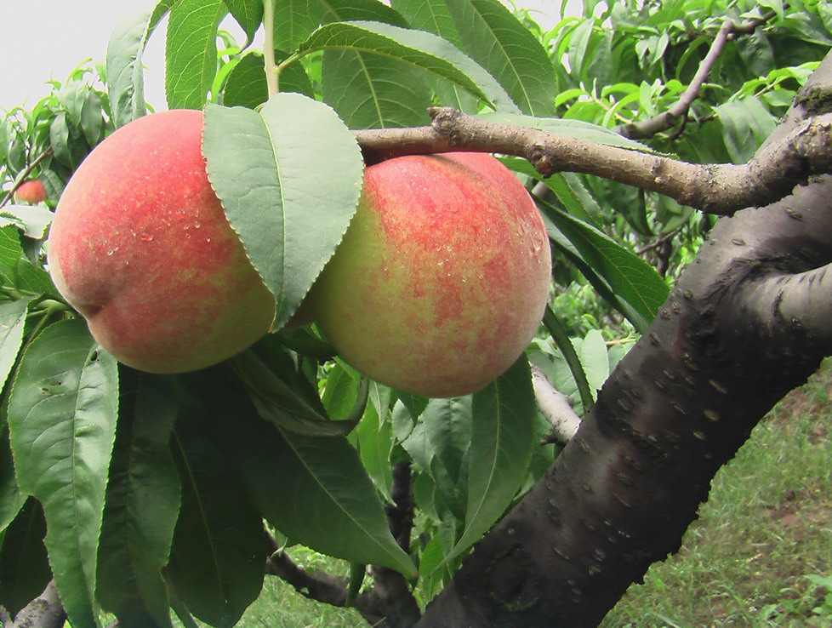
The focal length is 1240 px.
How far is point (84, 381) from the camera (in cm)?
45.2
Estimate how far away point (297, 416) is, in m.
0.495
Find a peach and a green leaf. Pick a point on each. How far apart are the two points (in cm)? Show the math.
Peach: at (156, 250), depth ≈ 39.6 cm
Green leaf: at (284, 187), depth ≈ 37.9 cm
Offset across the image ≈ 4.7 cm
Depth offset = 39.6 - 37.9 = 1.7 cm
Total distance = √(offset across the image² + depth offset²) = √(4.7² + 1.7²) = 5.0 cm
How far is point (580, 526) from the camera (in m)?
0.504
